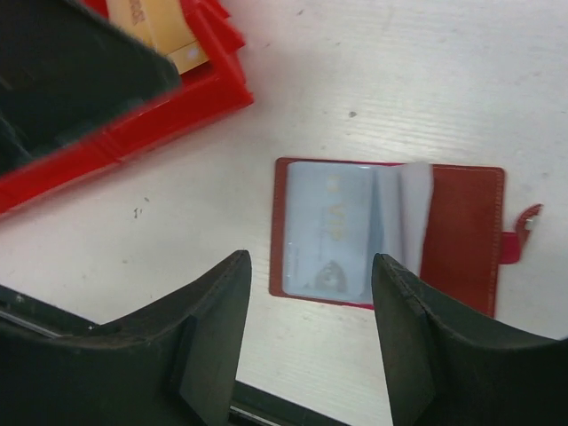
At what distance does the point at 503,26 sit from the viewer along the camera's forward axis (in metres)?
0.23

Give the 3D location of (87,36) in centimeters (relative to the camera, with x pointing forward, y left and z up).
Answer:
(14.2, 6.9, 6.3)

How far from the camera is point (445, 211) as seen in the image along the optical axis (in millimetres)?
251

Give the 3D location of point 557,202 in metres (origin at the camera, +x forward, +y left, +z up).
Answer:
(0.227, -0.172, 0.006)

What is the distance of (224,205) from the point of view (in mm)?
310

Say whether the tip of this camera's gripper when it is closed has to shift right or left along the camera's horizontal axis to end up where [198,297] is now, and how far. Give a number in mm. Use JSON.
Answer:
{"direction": "left", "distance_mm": 31}

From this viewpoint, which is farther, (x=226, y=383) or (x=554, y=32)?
(x=554, y=32)

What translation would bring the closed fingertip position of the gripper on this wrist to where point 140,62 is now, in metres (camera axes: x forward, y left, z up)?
(0.009, 0.067, 0.078)

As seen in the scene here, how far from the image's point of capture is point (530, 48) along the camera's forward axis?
0.23 metres

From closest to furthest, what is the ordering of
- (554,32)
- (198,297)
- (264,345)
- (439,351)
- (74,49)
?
(439,351) → (198,297) → (74,49) → (554,32) → (264,345)

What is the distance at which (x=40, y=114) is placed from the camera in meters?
0.13

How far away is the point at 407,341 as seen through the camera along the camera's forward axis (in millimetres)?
90

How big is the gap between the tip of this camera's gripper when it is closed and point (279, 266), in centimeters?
14.9

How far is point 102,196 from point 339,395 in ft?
0.85

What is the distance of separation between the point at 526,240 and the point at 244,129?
215 millimetres

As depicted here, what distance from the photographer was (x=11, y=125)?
0.13 m

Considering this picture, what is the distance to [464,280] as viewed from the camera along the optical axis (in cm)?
24.8

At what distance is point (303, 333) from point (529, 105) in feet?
0.73

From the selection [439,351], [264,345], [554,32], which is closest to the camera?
[439,351]

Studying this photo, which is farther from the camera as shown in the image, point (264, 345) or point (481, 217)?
point (264, 345)

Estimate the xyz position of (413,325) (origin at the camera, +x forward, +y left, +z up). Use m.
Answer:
(0.085, -0.029, -0.025)

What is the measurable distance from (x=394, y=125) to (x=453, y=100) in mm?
41

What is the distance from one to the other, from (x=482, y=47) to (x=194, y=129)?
0.717ft

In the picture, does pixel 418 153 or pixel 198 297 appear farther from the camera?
pixel 418 153

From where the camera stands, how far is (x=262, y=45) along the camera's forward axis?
11.54 inches

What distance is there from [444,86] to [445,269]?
12.3 cm

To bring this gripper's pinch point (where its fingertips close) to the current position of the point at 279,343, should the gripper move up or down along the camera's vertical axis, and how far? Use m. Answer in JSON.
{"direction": "down", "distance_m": 0.083}
